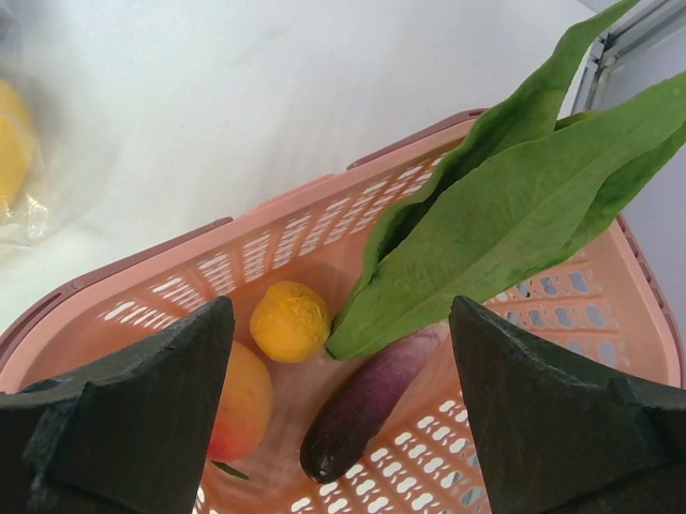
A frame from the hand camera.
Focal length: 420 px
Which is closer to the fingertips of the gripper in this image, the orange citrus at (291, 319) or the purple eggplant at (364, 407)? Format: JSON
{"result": "orange citrus"}
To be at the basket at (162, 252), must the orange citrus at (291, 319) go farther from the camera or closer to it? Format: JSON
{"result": "closer"}
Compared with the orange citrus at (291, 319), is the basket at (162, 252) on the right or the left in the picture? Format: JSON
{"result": "left"}
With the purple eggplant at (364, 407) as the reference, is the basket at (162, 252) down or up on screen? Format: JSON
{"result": "up"}
